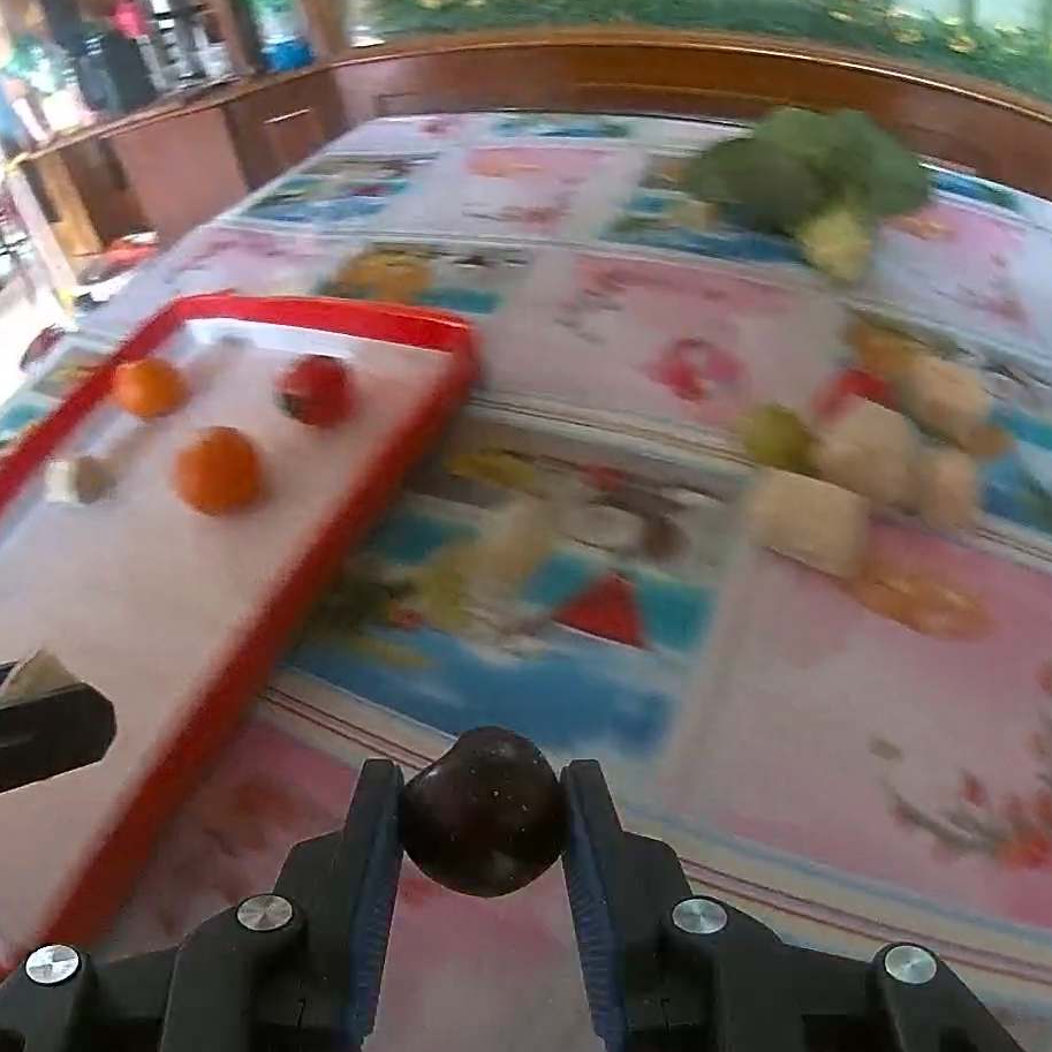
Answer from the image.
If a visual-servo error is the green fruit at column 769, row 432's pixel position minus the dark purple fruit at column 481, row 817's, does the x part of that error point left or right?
right
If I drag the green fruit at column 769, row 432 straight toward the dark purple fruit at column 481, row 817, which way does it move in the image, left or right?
left
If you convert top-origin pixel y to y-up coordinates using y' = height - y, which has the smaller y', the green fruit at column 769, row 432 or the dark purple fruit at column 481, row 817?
the dark purple fruit
